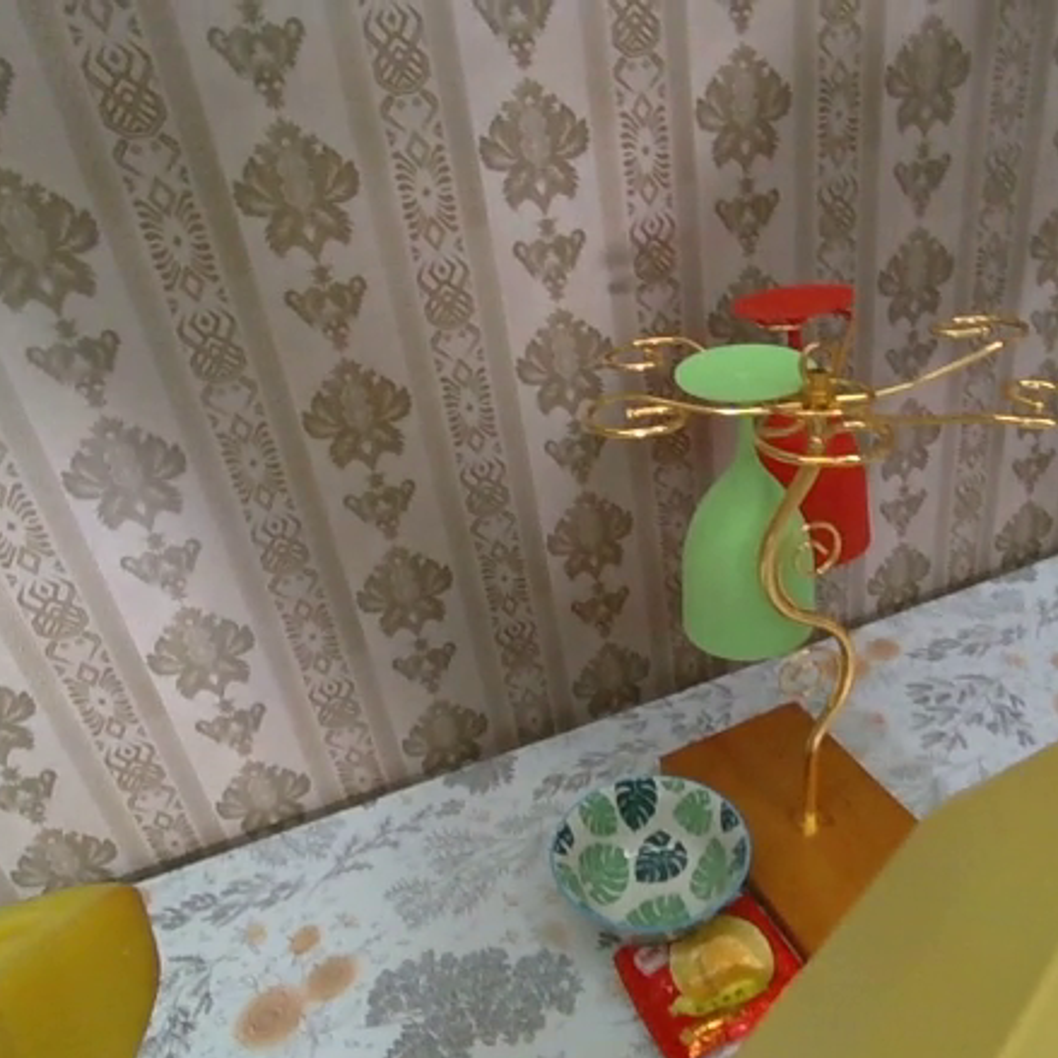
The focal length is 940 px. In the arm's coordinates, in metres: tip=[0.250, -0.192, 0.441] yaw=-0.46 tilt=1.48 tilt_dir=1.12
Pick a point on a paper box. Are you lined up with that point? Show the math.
Paper box: at (982, 965)
Spot straight below the gripper: below the image
Error right in the image: about 0.066 m
Error up in the image: about 0.062 m
Image right, in the arm's axes = (cos(yaw), sin(yaw)) = (cos(-0.46), sin(-0.46)) = (0.896, -0.444)
Image up, in the arm's axes = (-sin(yaw), cos(yaw)) = (0.444, 0.896)
Move = error right * image right + error up * image up = 0.066 * (0.896, -0.444) + 0.062 * (0.444, 0.896) = (0.087, 0.026) m
Goal = tip + move = (0.250, -0.192) + (0.087, 0.026) = (0.337, -0.166) m
Distance to move = sqrt(0.087^2 + 0.026^2) = 0.091 m
Lined up (within 0.02 m)? 0.091 >= 0.02, so no
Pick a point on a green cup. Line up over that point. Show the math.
Green cup: at (745, 567)
Spot straight below the gripper: below the image
Error right in the image: about 0.059 m
Error up in the image: about 0.397 m
Image right, in the arm's axes = (cos(yaw), sin(yaw)) = (cos(-0.46), sin(-0.46)) = (0.896, -0.444)
Image up, in the arm's axes = (-sin(yaw), cos(yaw)) = (0.444, 0.896)
Move = error right * image right + error up * image up = 0.059 * (0.896, -0.444) + 0.397 * (0.444, 0.896) = (0.229, 0.330) m
Goal = tip + move = (0.250, -0.192) + (0.229, 0.330) = (0.479, 0.138) m
Distance to move = sqrt(0.229^2 + 0.330^2) = 0.402 m
Lined up already (within 0.02 m)? 0.402 >= 0.02, so no
